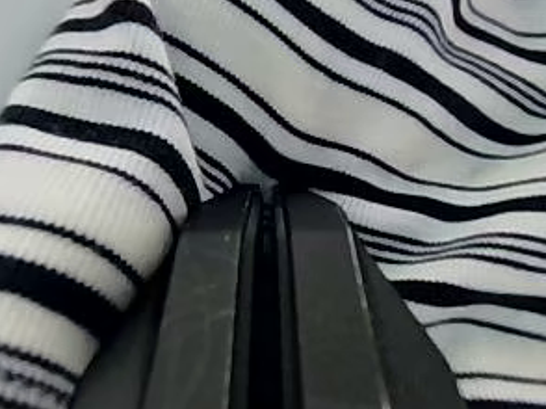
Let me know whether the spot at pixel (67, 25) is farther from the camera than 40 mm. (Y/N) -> Y
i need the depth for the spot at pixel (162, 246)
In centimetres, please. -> Somewhere near 7.4 cm.
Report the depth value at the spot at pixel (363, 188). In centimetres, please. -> Looks like 9.9 cm.
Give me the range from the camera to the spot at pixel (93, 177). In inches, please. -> It's about 2.8 in away.
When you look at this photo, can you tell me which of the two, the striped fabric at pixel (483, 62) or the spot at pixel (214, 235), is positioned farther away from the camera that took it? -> The striped fabric at pixel (483, 62) lies farther out.
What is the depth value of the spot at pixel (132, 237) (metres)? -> 0.071 m from the camera.
